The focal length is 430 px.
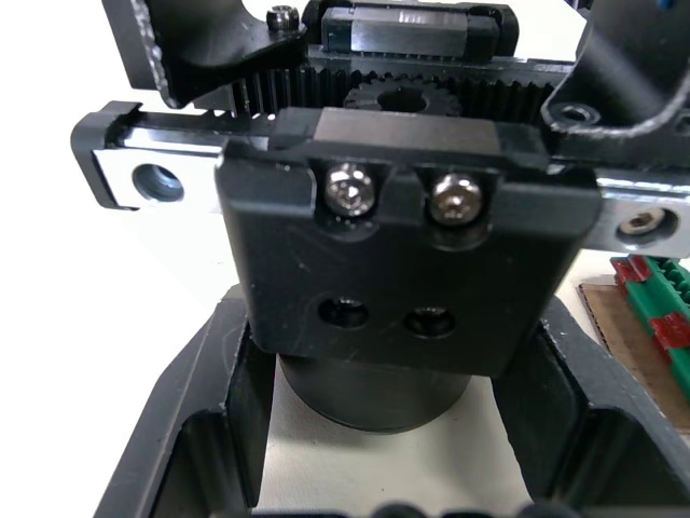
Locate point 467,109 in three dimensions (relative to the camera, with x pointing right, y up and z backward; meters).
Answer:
(0.020, 0.024, -0.070)

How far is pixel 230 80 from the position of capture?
6.7cm

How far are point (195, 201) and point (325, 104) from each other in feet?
0.09

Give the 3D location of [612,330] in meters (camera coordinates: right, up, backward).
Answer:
(0.070, -0.019, -0.110)

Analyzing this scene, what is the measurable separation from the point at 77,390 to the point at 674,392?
0.449ft

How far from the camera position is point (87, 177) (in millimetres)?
64

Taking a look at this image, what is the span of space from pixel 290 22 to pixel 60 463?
0.09 m

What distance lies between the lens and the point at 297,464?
0.290ft

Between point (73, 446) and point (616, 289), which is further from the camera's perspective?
point (616, 289)

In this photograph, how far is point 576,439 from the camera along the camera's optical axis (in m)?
0.06

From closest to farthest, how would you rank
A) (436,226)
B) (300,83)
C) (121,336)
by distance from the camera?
(436,226) < (300,83) < (121,336)

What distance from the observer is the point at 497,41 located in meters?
0.07

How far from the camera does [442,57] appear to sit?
71mm

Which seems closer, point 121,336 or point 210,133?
point 210,133

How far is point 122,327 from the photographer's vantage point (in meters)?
0.10

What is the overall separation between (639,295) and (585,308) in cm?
1.3

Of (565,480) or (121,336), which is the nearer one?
(565,480)

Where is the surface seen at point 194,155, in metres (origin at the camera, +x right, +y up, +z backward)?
(-0.022, 0.015, -0.061)

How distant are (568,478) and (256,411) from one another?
49mm

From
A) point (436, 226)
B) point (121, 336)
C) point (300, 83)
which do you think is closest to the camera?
point (436, 226)

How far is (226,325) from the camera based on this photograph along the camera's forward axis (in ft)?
0.23

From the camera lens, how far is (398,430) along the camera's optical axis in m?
0.09
